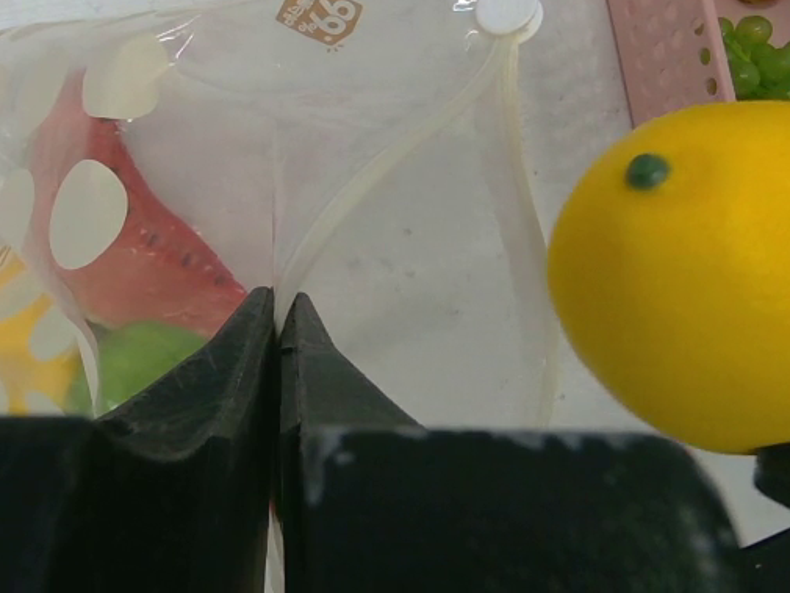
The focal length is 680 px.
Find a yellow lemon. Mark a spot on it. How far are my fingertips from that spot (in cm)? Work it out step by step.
Where the fingertips would meet: pixel (282, 303), depth ≈ 14.9 cm
Yellow lemon: pixel (750, 268), depth ≈ 10.6 cm
Forward = object depth - fingertip depth = 10.6 - 14.9 = -4.3 cm
Right of the fingertips ≈ 7.6 cm
Down from the fingertips ≈ -1.0 cm
Total distance = √(forward² + right² + down²) = √((-4.3)² + 7.6² + (-1.0)²) = 8.8 cm
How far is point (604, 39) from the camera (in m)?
0.392
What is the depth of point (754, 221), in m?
0.106
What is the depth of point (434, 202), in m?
0.367
